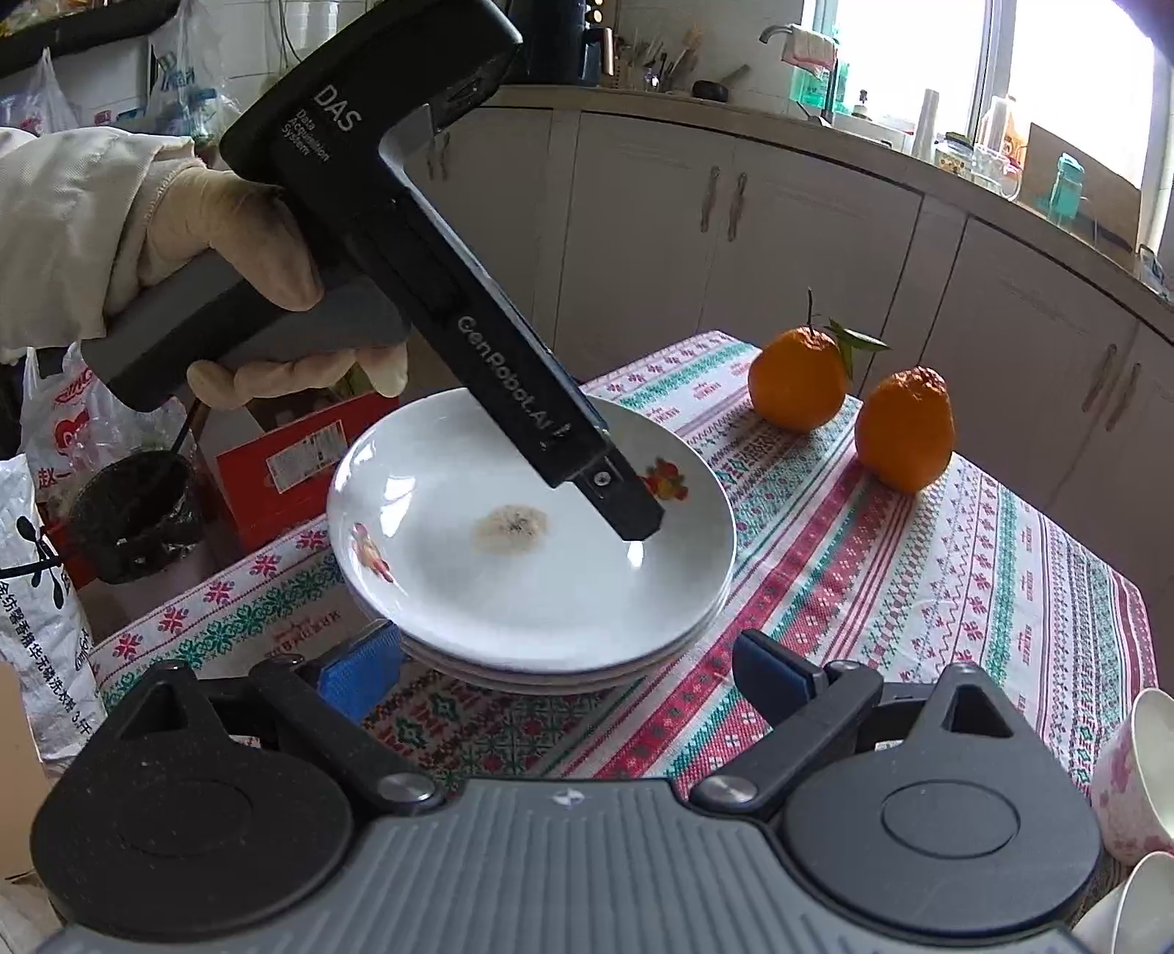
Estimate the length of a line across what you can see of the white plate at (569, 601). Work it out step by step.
Real size ≈ 17.5 cm
Edges: (328, 518), (733, 549)
Size in pixels = √((733 - 328)² + (549 - 518)²) = 406 px
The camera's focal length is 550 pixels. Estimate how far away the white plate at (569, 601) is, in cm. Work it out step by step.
Distance = focal length · real size / size in pixels = 550 · 17.5 / 406 = 23.7 cm
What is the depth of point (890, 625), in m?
0.265
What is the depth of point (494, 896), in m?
0.039
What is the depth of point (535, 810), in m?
0.052
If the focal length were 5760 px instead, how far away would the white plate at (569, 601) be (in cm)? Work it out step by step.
Distance = focal length · real size / size in pixels = 5760 · 17.5 / 406 = 248.3 cm
